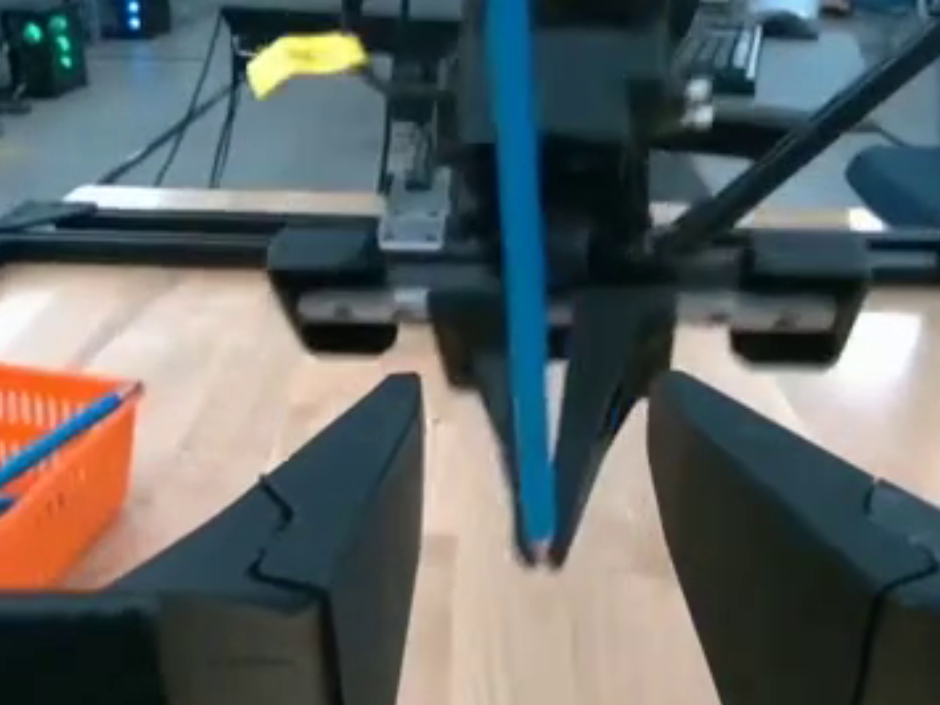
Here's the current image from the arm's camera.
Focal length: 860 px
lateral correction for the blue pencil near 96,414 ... left
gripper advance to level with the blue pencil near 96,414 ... 22.6cm
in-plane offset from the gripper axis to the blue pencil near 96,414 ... 16.9cm to the left / 12.9cm down
